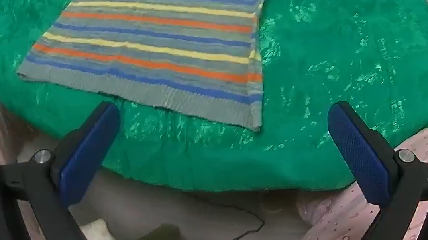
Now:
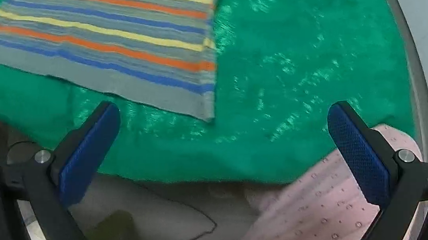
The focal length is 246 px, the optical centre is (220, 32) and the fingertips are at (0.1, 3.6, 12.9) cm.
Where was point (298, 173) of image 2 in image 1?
[348, 180]
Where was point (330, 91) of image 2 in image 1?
[374, 95]
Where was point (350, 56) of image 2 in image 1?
[392, 59]
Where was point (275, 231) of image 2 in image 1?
out of view
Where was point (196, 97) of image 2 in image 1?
[244, 108]
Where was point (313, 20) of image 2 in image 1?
[355, 26]
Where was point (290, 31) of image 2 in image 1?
[333, 39]
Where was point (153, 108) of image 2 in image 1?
[203, 120]
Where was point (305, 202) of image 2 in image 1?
[355, 211]
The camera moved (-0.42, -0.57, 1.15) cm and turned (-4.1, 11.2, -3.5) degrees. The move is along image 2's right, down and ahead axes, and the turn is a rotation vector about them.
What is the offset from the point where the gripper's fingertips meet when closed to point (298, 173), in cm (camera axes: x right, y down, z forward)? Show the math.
Same point in image 1: (348, 180)
Lens distortion: too large to triangulate
Estimated depth ≈ 24.7 cm
Right of the camera ≈ 9.3 cm
Down from the camera ≈ 17.0 cm
From the fingertips = (right, down, depth) − fingertips = (9.3, 17.0, 24.7) − (0.1, 3.6, 12.9) = (9.2, 13.4, 11.8) cm
Would the fingertips close on that exact spot? no
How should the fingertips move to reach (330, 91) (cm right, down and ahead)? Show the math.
Same point in image 1: (374, 95)
Lens distortion: too large to triangulate
Estimated depth ≈ 28.9 cm
Right of the camera ≈ 14.2 cm
Down from the camera ≈ 7.7 cm
From the fingertips = (right, down, depth) − fingertips = (14.2, 7.7, 28.9) − (0.1, 3.6, 12.9) = (14.1, 4.1, 16.0) cm
Would the fingertips close on that exact spot? no
